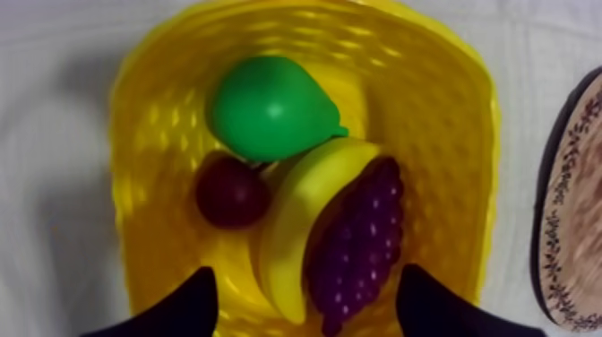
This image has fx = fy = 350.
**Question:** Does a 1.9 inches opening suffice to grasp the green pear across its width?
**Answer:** no

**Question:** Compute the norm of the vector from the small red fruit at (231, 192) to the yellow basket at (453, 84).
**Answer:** approx 5.8 inches

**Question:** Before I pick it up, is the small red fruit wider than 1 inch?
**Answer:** yes

